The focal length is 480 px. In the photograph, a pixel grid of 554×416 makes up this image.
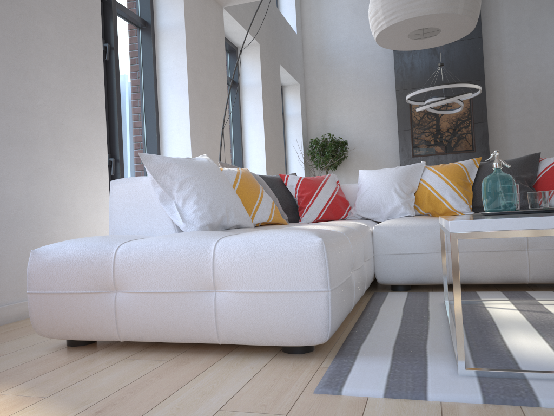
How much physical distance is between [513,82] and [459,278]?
832cm

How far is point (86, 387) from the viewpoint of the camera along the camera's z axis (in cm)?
145

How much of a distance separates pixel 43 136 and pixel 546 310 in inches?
111

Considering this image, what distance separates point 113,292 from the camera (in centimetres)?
182

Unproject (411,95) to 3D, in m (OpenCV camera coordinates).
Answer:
(1.85, -1.53, 6.56)

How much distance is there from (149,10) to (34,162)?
2.61 metres

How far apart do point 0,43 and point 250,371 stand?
228 cm

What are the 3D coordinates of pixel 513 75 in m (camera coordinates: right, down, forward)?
(4.16, -2.33, 8.43)

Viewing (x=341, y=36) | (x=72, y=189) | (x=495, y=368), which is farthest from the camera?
(x=341, y=36)

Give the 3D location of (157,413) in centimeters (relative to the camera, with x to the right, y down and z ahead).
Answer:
(-30, 52, 122)

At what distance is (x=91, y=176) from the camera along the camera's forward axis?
325 centimetres

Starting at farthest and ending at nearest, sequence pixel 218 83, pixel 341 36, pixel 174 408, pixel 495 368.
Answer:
1. pixel 341 36
2. pixel 218 83
3. pixel 495 368
4. pixel 174 408

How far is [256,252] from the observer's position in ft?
5.39

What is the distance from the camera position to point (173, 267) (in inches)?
68.3

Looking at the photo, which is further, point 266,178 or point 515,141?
point 515,141

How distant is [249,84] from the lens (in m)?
6.96

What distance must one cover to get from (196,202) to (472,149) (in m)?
7.19

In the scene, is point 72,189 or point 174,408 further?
point 72,189

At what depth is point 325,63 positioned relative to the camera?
371 inches

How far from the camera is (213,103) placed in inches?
207

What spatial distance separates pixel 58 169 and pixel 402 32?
2.19m

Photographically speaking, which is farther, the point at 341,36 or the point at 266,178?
the point at 341,36

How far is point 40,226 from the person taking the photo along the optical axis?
2.80 meters
